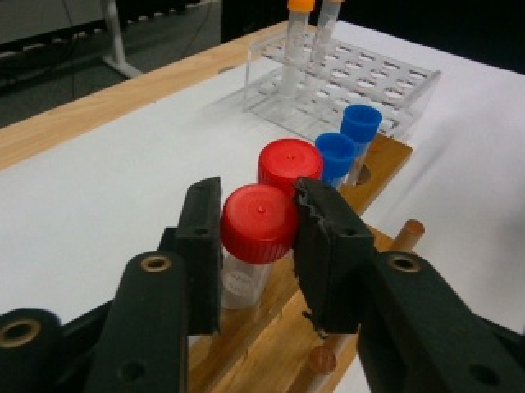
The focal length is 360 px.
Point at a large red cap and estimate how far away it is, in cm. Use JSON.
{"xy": [260, 215], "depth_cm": 9.5}
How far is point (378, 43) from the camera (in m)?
0.539
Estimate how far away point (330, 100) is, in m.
0.306
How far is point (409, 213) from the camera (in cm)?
28.3
